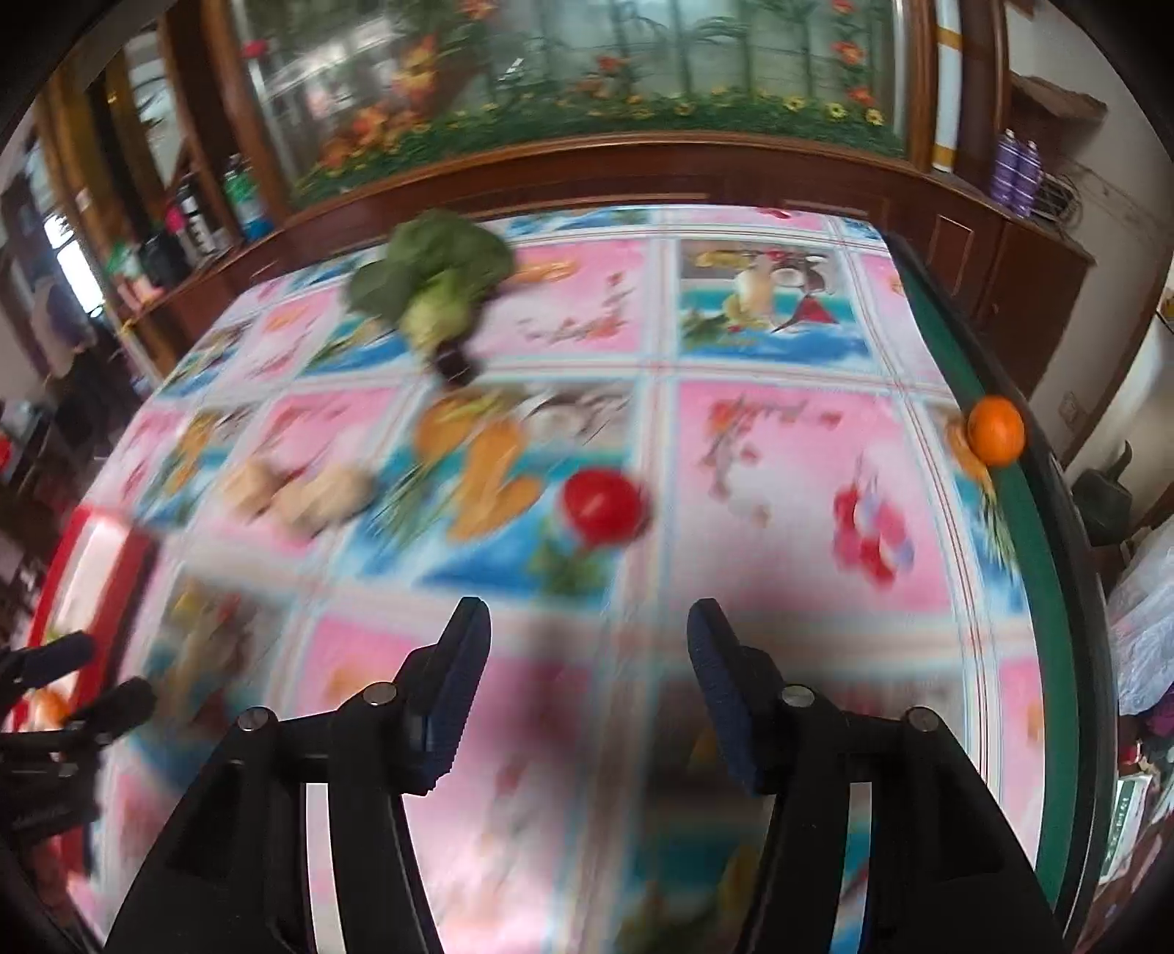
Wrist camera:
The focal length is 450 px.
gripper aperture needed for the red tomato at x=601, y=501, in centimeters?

2.9 cm

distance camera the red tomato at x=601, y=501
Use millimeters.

158 mm

